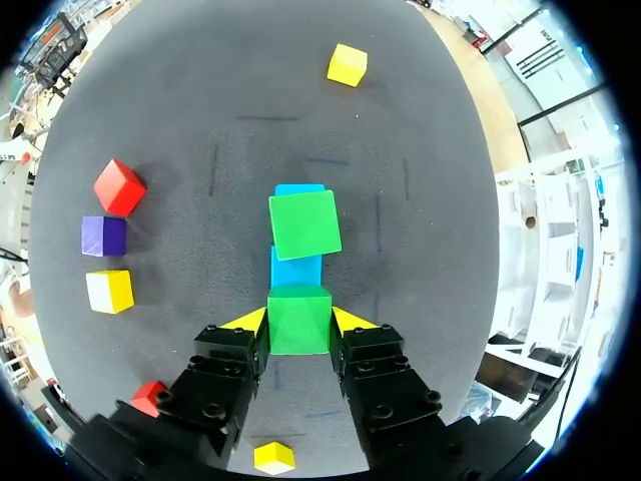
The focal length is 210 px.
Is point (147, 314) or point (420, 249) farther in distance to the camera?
point (420, 249)

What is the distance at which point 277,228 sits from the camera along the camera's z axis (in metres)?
0.093

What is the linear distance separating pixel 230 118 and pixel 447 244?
229 mm

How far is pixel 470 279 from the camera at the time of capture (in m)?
0.183

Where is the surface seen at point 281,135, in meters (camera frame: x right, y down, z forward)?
(-0.019, -0.077, 0.155)

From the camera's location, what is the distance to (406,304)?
16.6 centimetres

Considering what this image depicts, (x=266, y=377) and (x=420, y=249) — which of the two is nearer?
(x=266, y=377)

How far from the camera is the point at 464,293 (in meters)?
0.180

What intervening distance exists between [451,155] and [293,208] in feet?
0.677

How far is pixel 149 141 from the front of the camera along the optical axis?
0.135 meters

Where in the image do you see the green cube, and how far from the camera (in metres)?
(298, 314), 0.093 metres

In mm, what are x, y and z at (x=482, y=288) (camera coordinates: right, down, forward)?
(216, 67, 187)

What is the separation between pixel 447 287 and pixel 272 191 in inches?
7.43

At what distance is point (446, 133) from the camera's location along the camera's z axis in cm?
18.7

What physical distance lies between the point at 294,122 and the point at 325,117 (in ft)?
0.089

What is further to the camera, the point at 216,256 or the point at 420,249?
the point at 420,249

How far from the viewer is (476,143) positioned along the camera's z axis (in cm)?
19.9

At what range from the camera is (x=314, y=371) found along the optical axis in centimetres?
14.9
